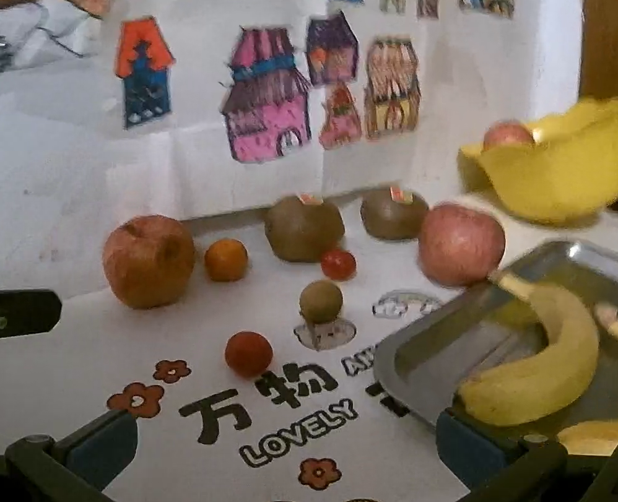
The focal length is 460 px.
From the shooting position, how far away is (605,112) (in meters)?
0.456

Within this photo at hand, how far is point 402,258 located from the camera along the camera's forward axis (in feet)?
1.279

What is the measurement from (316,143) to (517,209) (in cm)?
23.7

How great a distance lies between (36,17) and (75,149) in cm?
10.1

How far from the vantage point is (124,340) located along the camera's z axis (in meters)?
0.276

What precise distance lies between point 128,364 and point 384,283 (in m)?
0.195

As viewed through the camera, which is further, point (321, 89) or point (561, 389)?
point (321, 89)

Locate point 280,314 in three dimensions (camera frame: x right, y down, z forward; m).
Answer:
(-0.019, 0.043, 0.308)

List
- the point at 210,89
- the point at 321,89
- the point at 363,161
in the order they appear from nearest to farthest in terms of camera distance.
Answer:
the point at 210,89 → the point at 321,89 → the point at 363,161

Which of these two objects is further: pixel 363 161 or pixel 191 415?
pixel 363 161

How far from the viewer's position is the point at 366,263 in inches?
14.92

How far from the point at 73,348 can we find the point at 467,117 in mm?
480

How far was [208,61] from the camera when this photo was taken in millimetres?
322

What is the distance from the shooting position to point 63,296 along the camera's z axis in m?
0.314

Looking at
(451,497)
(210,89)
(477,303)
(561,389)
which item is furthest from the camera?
(210,89)

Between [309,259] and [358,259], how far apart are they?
44 millimetres

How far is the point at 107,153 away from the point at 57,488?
28.5 cm

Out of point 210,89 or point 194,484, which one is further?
point 210,89

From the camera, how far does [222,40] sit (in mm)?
322

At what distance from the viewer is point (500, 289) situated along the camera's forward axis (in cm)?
32.2

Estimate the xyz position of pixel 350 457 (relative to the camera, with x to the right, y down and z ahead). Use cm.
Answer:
(2.0, 9.5, 20.0)

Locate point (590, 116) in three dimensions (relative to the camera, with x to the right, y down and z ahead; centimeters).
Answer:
(34.9, -17.6, 48.3)

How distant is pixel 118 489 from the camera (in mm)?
174
